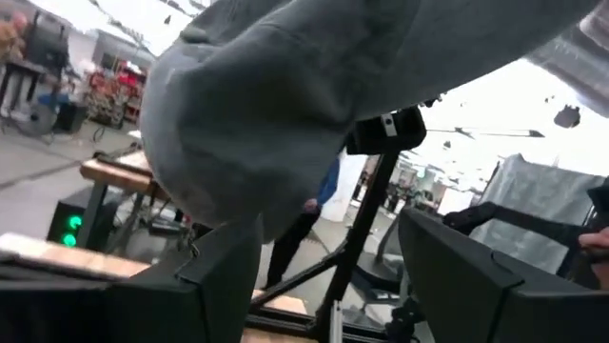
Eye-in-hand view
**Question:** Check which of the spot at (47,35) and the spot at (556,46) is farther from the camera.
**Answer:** The spot at (47,35)

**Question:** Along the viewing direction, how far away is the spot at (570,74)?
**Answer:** Around 2.8 m

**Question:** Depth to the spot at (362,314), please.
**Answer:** Around 2.5 m

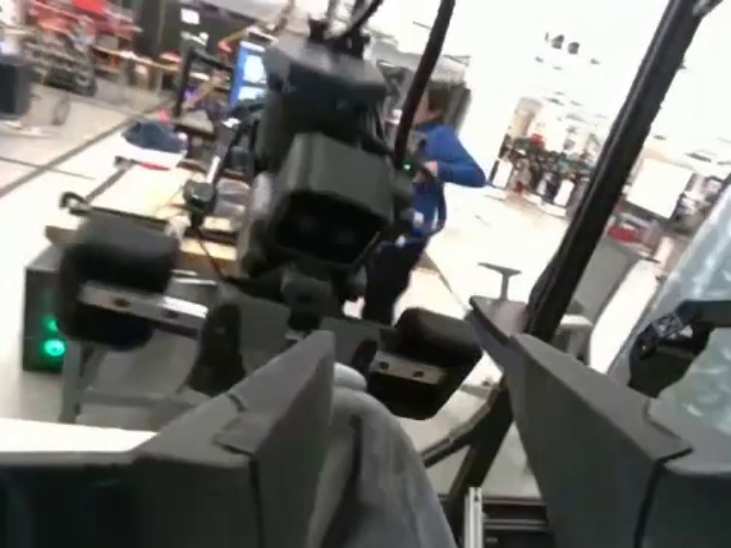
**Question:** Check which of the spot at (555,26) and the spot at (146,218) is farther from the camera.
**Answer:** The spot at (555,26)

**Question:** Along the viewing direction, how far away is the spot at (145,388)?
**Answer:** Around 2.1 m

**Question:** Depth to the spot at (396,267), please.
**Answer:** Around 2.2 m

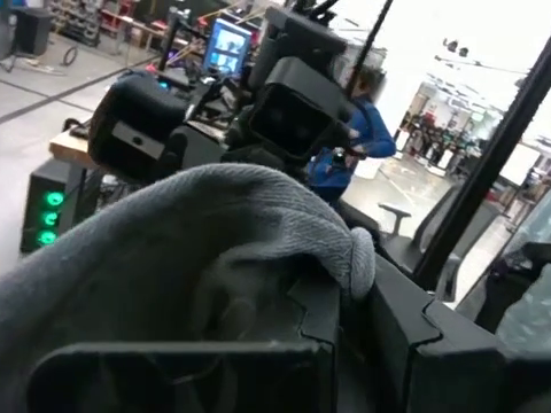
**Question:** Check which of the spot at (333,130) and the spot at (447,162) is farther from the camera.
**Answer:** The spot at (447,162)

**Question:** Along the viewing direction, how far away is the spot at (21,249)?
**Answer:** Around 2.1 m

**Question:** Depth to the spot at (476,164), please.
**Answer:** Around 0.6 m

